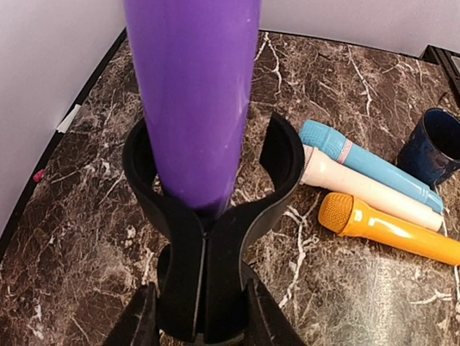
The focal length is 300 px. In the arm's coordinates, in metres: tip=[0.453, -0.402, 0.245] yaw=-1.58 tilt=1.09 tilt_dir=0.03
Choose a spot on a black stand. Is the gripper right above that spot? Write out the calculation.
Black stand: pixel (214, 302)
Spot straight below the gripper: (202, 296)
Error right in the image: about 0.005 m
Error up in the image: about -0.003 m
Image right, in the arm's axes = (cos(yaw), sin(yaw)) = (cos(-1.58), sin(-1.58)) = (-0.009, -1.000)
Image up, in the arm's axes = (-sin(yaw), cos(yaw)) = (1.000, -0.009)
Move = error right * image right + error up * image up = 0.005 * (-0.009, -1.000) + (-0.003) * (1.000, -0.009) = (-0.003, -0.005) m
New position = tip + move = (0.453, -0.402) + (-0.003, -0.005) = (0.450, -0.407) m
Length of the move = sqrt((-0.003)^2 + (-0.005)^2) = 0.006 m
Lined up (within 0.02 m)? 0.006 < 0.02, so yes
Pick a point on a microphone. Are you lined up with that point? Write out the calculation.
Microphone: pixel (318, 135)
Spot straight below the gripper: (202, 296)
Error right in the image: about 0.138 m
Error up in the image: about 0.211 m
Image right, in the arm's axes = (cos(yaw), sin(yaw)) = (cos(-1.58), sin(-1.58)) = (-0.009, -1.000)
Image up, in the arm's axes = (-sin(yaw), cos(yaw)) = (1.000, -0.009)
Move = error right * image right + error up * image up = 0.138 * (-0.009, -1.000) + 0.211 * (1.000, -0.009) = (0.210, -0.140) m
New position = tip + move = (0.453, -0.402) + (0.210, -0.140) = (0.663, -0.542) m
Length of the move = sqrt(0.210^2 + (-0.140)^2) = 0.252 m
Lined up (within 0.02 m)? 0.252 >= 0.02, so no
